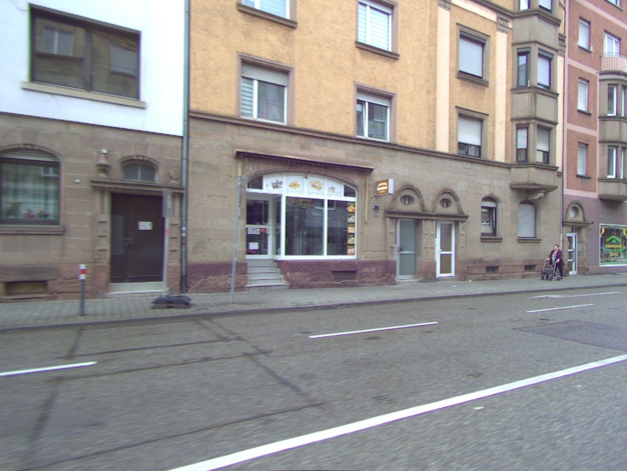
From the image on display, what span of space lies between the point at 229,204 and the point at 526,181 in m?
13.4

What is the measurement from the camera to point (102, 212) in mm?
9625

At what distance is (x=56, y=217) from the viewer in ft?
31.2

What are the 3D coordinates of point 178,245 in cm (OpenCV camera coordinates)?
(-366, 27, 1053)

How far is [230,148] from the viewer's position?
11268 mm

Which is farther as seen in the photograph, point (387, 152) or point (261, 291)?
point (387, 152)

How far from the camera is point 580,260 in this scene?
20.2 metres

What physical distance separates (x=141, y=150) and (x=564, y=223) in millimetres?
20191

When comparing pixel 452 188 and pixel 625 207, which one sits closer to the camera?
pixel 452 188

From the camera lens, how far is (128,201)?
10.4 m

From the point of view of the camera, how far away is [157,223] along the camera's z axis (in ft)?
35.2

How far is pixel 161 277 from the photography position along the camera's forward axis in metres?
10.7

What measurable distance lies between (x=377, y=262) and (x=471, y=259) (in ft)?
16.5

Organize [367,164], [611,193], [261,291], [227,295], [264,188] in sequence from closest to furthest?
[227,295]
[261,291]
[264,188]
[367,164]
[611,193]

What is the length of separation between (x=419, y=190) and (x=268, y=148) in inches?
249

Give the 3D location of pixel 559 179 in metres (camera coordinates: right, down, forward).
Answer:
(12.46, -2.72, 19.46)

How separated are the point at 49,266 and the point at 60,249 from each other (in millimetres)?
458

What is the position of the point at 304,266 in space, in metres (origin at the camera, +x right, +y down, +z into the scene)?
(-0.28, 0.96, 12.40)

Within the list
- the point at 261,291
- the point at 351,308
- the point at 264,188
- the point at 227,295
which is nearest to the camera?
the point at 351,308

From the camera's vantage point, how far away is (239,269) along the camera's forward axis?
11.4 m

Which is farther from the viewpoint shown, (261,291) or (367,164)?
(367,164)

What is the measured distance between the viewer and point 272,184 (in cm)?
1214

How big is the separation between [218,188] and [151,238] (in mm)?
2261
